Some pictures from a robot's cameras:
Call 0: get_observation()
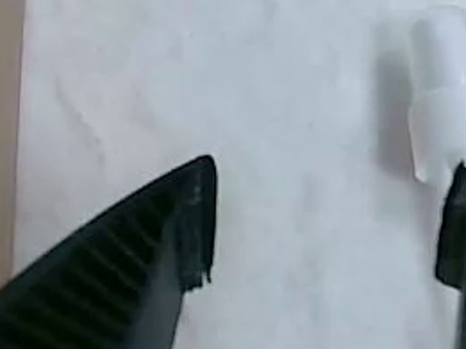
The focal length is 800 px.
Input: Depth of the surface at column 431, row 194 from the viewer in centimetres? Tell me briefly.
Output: Its depth is about 19.6 centimeters.
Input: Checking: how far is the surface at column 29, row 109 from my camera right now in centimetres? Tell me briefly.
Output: That's 20.3 centimeters.
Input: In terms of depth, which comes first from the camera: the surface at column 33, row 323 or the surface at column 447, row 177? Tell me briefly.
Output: Closer: the surface at column 33, row 323
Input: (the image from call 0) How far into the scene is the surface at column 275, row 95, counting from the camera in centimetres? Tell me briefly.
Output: 20.6 centimeters from the camera.
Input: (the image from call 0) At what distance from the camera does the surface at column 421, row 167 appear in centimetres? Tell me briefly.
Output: The depth is 18.8 centimeters.
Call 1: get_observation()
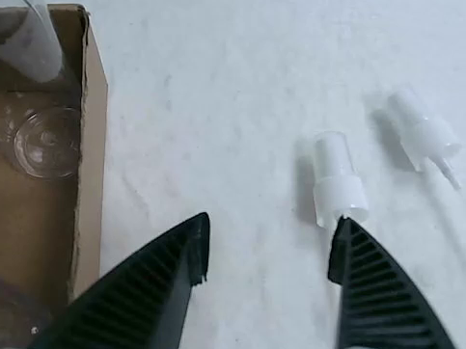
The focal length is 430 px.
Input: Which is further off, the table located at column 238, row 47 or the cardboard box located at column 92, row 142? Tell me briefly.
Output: the table
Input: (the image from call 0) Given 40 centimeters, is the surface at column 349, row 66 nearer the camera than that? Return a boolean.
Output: True
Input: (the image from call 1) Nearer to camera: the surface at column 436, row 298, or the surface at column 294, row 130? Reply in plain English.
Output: The surface at column 436, row 298, by the look of it.
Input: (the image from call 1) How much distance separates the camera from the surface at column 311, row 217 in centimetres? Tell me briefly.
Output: 19.9 centimeters from the camera.
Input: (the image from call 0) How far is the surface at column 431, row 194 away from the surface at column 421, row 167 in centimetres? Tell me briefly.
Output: Roughly 1.1 centimeters.
